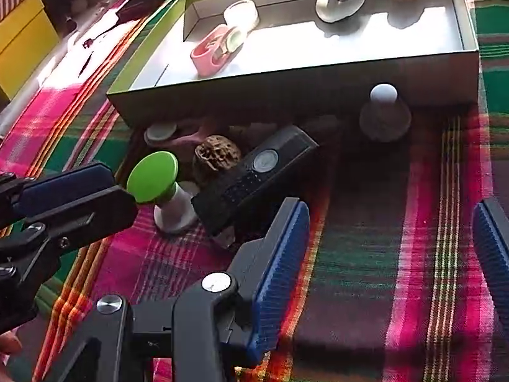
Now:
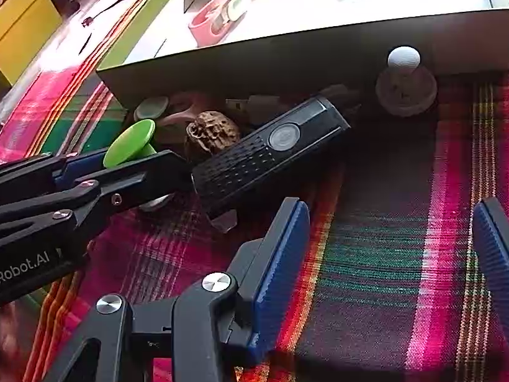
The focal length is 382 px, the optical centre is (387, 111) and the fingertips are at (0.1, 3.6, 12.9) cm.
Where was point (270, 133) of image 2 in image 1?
[256, 156]
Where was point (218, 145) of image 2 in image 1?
[225, 165]
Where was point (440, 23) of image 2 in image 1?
[415, 63]
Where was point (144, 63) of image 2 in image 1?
[151, 90]
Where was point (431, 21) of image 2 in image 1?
[408, 61]
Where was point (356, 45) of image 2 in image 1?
[342, 81]
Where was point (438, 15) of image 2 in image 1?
[414, 57]
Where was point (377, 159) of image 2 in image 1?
[359, 178]
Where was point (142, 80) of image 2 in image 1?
[149, 104]
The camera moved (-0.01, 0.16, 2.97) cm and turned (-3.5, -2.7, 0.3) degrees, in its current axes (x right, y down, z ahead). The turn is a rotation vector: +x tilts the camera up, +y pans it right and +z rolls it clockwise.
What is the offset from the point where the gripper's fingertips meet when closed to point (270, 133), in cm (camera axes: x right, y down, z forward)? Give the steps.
Same point in image 1: (256, 156)
Lens distortion: too large to triangulate
Depth by eye ≈ 14.6 cm
Right of the camera = (x − centre x) × depth / focal length = (270 − 387) × 14.6 / 382 = -4.5 cm
Down from the camera = (y − centre y) × depth / focal length = (133 − 111) × 14.6 / 382 = 0.8 cm
From the fingertips = (right, down, depth) − fingertips = (-4.5, 0.8, 14.6) − (0.1, 3.6, 12.9) = (-4.6, -2.8, 1.7) cm
Would closing now pinch that exact spot? no
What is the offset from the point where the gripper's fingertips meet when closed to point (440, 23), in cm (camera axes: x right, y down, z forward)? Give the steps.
Same point in image 1: (415, 63)
Lens distortion: too large to triangulate
Depth by eye ≈ 15.6 cm
Right of the camera = (x − centre x) × depth / focal length = (440 − 387) × 15.6 / 382 = 2.2 cm
Down from the camera = (y − centre y) × depth / focal length = (23 − 111) × 15.6 / 382 = -3.6 cm
From the fingertips = (right, down, depth) − fingertips = (2.2, -3.6, 15.6) − (0.1, 3.6, 12.9) = (2.1, -7.2, 2.7) cm
Would closing now pinch that exact spot? no
